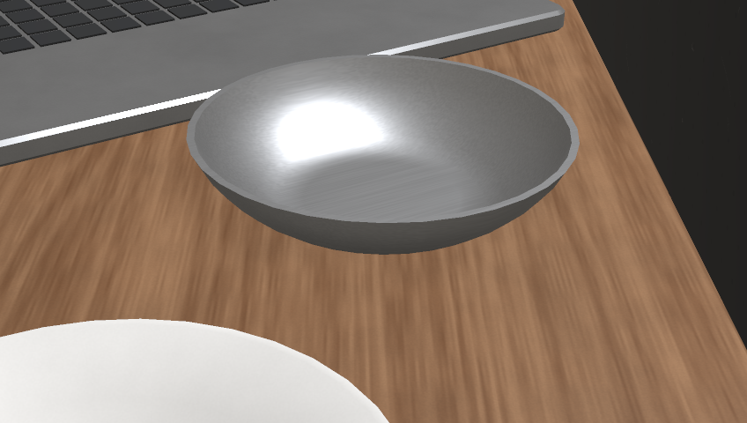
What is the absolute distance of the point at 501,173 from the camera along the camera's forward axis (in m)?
0.488

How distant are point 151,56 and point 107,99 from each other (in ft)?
0.174

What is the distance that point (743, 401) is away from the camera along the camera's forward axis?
1.226 feet

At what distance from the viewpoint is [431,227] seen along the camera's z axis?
1.327ft

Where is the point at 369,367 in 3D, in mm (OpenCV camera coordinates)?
(-1, 51, 387)

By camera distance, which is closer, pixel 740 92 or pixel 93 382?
pixel 93 382

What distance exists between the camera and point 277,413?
13.55 inches

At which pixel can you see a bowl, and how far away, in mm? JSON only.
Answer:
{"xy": [382, 150], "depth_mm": 516}

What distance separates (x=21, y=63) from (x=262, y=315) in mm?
237

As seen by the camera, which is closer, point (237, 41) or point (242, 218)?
point (242, 218)

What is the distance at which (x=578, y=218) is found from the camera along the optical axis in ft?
1.558

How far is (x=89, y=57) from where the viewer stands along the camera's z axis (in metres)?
0.585

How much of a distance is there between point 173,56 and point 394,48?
0.358ft

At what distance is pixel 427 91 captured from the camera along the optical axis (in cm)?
52.5

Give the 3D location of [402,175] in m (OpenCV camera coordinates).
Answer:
(0.012, -0.015, 0.496)

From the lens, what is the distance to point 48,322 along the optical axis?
408mm

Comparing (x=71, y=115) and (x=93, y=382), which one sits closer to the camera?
(x=93, y=382)

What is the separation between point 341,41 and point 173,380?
0.288m
